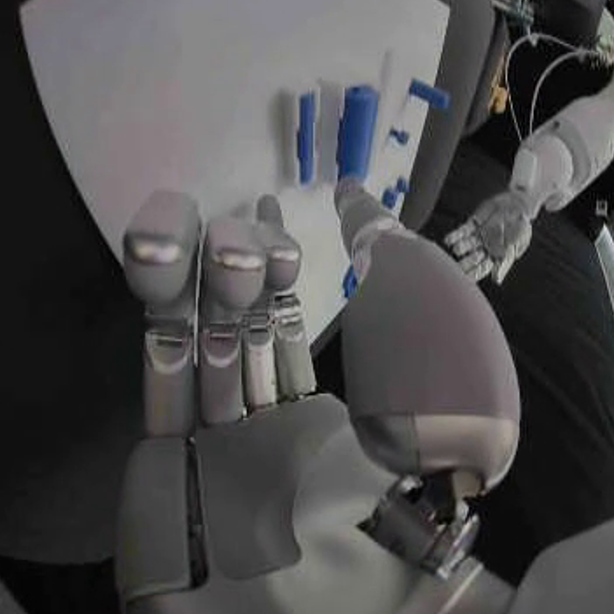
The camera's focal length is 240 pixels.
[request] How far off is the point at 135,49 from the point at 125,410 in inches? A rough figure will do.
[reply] Approx. 8 in
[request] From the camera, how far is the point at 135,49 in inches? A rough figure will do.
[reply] Approx. 2 in
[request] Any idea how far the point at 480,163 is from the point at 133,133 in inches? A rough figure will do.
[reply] Approx. 103 in
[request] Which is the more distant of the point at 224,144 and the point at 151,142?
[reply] The point at 224,144
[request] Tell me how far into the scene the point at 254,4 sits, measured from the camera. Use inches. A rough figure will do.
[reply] Approx. 3 in
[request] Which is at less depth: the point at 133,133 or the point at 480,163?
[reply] The point at 133,133
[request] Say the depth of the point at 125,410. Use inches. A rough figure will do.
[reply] Approx. 6 in
